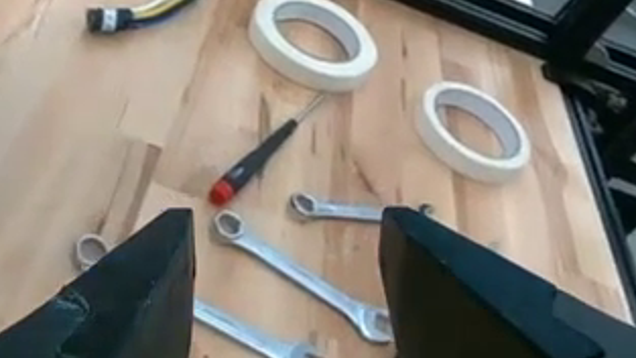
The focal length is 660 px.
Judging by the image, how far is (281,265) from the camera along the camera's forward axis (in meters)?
0.41

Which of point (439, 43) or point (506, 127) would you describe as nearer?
point (506, 127)

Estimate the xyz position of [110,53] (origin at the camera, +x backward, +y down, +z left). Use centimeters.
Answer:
(-47.2, -9.3, 15.5)

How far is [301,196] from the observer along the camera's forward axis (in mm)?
454

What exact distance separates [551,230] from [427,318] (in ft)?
1.59

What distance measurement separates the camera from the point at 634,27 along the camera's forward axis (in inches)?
127.14

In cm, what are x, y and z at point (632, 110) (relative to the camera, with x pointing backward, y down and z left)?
(-76.7, -7.7, -34.3)

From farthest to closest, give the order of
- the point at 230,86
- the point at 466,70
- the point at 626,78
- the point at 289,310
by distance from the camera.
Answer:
the point at 626,78, the point at 466,70, the point at 230,86, the point at 289,310

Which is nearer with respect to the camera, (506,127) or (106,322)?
(106,322)

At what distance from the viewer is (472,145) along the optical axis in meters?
0.57

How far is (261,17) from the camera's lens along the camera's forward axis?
0.55 meters

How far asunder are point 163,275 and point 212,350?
292mm

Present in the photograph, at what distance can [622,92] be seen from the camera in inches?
29.66

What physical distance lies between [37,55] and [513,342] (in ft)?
1.45

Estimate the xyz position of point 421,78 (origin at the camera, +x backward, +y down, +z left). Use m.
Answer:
(-0.619, -0.094, -0.094)

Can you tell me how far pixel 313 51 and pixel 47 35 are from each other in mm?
229

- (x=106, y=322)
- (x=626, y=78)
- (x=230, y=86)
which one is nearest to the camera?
(x=106, y=322)

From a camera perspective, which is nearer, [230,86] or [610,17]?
[230,86]

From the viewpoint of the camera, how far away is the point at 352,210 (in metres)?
0.47

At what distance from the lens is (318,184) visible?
0.47 m

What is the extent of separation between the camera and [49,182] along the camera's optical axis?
38.0cm

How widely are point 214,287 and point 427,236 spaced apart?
0.30 metres

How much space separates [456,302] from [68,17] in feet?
1.54
